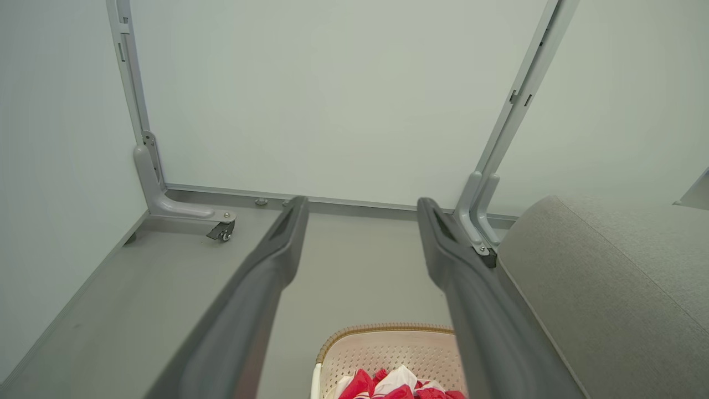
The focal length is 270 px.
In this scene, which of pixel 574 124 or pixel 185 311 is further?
pixel 574 124

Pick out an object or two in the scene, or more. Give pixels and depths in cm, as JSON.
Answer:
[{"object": "clothing", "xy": [395, 385], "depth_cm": 46.2}]

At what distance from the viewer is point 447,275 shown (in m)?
0.080

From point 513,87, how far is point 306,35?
565 millimetres

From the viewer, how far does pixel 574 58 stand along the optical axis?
2.287 ft

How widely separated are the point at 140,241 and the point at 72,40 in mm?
487

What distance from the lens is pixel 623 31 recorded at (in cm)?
66.5

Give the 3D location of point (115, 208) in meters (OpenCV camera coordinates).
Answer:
(-0.496, 0.036, 0.541)

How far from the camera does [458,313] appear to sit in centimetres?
7.1

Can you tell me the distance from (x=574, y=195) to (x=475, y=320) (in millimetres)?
716

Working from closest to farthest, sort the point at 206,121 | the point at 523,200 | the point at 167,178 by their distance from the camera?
the point at 206,121 → the point at 167,178 → the point at 523,200

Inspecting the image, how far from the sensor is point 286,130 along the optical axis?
729 millimetres

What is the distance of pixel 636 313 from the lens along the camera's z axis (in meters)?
0.393

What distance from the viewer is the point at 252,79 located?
2.137ft

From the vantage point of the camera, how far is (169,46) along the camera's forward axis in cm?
59.2

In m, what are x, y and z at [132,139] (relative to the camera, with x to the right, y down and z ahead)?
(-0.485, -0.114, 0.573)

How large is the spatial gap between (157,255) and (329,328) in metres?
0.468

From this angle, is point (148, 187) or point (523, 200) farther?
point (523, 200)
